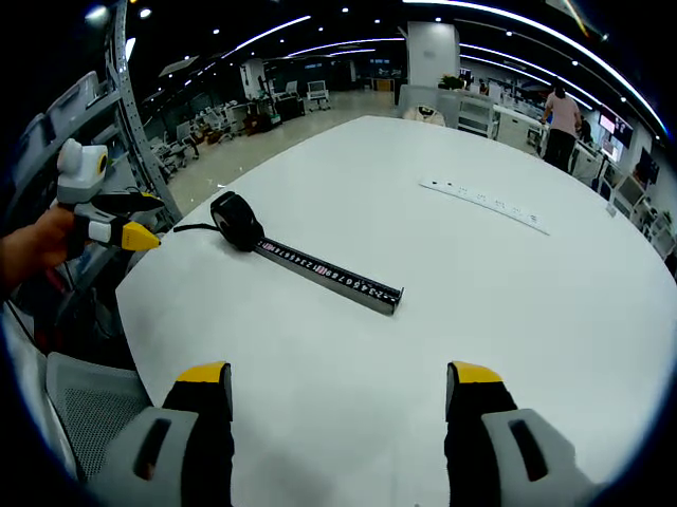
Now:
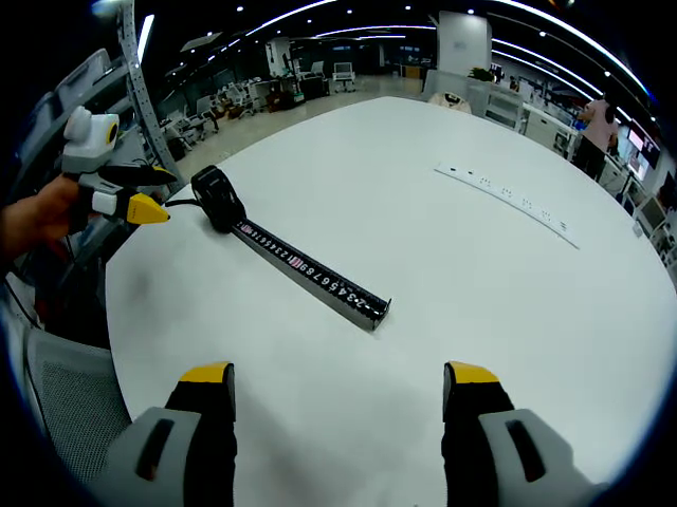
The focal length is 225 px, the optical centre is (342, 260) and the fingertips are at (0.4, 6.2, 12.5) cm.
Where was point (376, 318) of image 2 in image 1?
[394, 303]
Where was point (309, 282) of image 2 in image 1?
[335, 284]
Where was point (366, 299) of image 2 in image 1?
[383, 291]
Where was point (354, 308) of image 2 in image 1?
[377, 299]
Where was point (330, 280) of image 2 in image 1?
[352, 280]
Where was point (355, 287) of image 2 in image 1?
[374, 283]
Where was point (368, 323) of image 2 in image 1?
[388, 309]
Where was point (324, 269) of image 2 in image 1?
[345, 273]
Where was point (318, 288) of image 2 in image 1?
[344, 288]
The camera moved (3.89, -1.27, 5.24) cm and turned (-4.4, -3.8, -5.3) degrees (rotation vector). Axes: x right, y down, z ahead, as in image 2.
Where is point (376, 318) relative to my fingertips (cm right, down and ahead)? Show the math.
Same point in image 1: (394, 303)
Lens distortion: small
With the camera's turn undone = (394, 303) rotated by (4.4, 3.8, 5.3) degrees = (406, 291)
Shift in x = 406 - 376 = 30 px
Pixels from centre = 406 - 342 = 64 px
Depth = (focal length * move right - pixels from centre * move ahead) / shift = (225 * 3.89 - 64 * 5.24) / 30 = (875.25 - 335.36) / 30 = 539.89 / 30 = 18.0 cm
Right of the camera ≈ 2.8 cm
Down from the camera ≈ 4.8 cm
Offset = (right, down, depth) - fingertips = (2.8, 4.8, 18.0) - (0.4, 6.2, 12.5) = (2.4, -1.4, 5.5) cm
Is that point where the fingertips would close? no
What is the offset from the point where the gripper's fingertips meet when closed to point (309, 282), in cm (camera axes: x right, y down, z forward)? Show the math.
Same point in image 1: (335, 284)
Lens distortion: small
With the camera's turn undone = (335, 284) rotated by (4.4, 3.8, 5.3) degrees = (349, 267)
Shift in x = 349 - 309 = 40 px
Pixels from centre = 349 - 342 = 7 px
Depth = (focal length * move right - pixels from centre * move ahead) / shift = (225 * 3.89 - 7 * 5.24) / 40 = (875.25 - 36.68) / 40 = 838.57 / 40 = 21.0 cm
Right of the camera = (x - centre x) * depth / focal length = (309 - 342) * 21.0 / 225 = -3.1 cm
Down from the camera = (y - centre y) * depth / focal length = (282 - 260) * 21.0 / 225 = 2.1 cm
Offset = (right, down, depth) - fingertips = (-3.1, 2.1, 21.0) - (0.4, 6.2, 12.5) = (-3.5, -4.1, 8.5) cm
Is that point where the fingertips would close? no
